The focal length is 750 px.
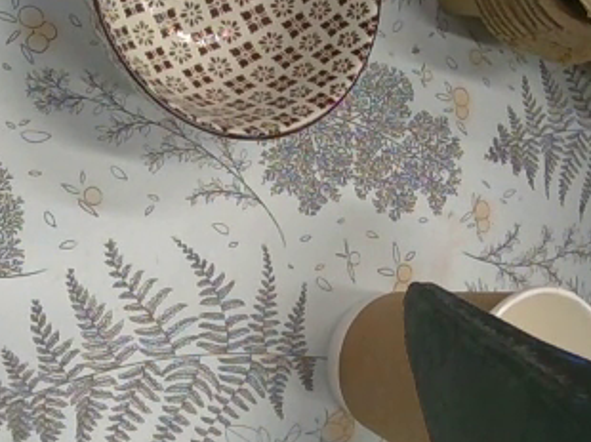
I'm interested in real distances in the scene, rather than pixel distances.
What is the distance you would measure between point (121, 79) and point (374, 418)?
17.6 centimetres

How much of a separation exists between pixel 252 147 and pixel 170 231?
5.3 cm

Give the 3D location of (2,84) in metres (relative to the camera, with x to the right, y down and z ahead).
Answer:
(-0.109, -0.051, 0.265)

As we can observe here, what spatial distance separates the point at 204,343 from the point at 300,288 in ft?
0.173

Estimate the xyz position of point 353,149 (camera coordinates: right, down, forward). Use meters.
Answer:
(0.026, -0.034, 0.358)

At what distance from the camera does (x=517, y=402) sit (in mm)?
104

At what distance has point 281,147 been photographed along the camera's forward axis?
335 millimetres

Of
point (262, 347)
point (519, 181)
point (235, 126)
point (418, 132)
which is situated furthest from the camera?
point (519, 181)

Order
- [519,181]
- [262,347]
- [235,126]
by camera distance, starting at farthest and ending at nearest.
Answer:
[519,181]
[262,347]
[235,126]

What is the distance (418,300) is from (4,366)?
0.183m

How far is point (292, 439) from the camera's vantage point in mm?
342

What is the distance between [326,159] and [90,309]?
13.0 centimetres

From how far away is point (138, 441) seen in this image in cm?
30.0

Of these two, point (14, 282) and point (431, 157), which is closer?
point (14, 282)

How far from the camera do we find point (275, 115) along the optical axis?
272mm

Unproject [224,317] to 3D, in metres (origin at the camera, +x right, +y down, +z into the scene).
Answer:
(-0.031, 0.041, 0.321)

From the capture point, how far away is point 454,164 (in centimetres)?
39.4

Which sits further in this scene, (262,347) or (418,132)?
(418,132)

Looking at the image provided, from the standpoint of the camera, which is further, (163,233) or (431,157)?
(431,157)

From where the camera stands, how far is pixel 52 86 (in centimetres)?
27.6

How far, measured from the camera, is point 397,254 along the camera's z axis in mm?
374

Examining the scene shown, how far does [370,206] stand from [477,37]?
0.369 feet

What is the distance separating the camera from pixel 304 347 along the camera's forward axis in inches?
13.55
